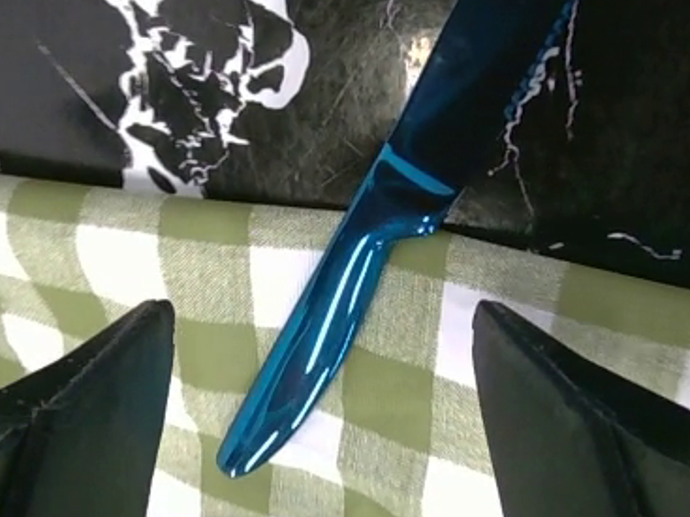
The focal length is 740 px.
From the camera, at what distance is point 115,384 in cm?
11.1

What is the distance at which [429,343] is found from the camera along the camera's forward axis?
17.0 centimetres

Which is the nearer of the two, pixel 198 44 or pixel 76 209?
pixel 198 44

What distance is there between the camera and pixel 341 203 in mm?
173

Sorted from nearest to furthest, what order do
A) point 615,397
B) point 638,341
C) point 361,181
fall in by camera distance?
point 615,397 → point 638,341 → point 361,181

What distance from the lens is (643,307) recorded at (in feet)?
0.469

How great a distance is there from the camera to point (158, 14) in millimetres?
173

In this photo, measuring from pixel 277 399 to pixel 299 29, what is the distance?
0.307 feet

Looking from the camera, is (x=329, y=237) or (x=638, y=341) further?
(x=329, y=237)

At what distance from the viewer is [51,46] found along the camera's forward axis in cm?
19.1

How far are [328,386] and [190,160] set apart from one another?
6.7cm

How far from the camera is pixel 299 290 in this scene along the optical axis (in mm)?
180

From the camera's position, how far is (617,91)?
0.136 m

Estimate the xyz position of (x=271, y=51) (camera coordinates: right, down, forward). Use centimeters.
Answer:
(-1.7, -4.7, 16.4)

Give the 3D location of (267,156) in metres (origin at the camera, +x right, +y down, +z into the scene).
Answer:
(-0.019, -0.024, 0.176)

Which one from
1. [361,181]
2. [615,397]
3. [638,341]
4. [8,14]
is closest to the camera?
[615,397]

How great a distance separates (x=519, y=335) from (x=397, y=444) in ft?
0.240

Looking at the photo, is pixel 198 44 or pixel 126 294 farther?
pixel 126 294

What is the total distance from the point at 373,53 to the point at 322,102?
1.7 cm

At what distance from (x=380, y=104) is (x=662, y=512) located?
10.7cm

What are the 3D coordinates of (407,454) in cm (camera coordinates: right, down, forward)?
(1.6, 4.9, 18.8)

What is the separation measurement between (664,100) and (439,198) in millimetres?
48

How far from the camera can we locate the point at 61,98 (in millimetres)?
198
